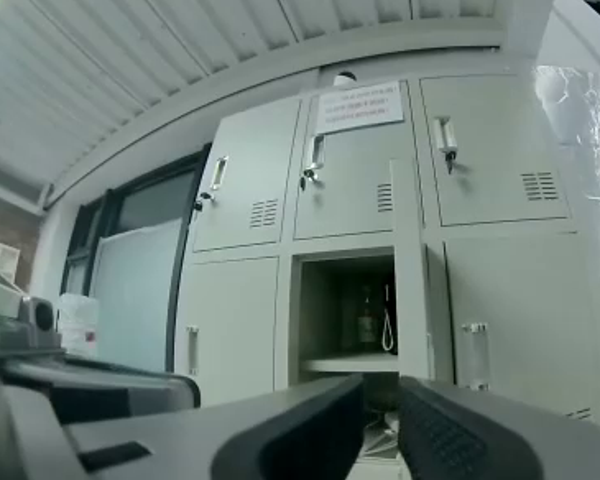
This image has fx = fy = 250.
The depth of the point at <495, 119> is 406 millimeters.
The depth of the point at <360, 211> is 473 millimeters.
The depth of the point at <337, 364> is 437 millimeters.
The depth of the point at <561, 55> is 757 millimeters.
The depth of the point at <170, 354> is 1519 millimeters.
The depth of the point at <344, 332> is 758 millimeters.
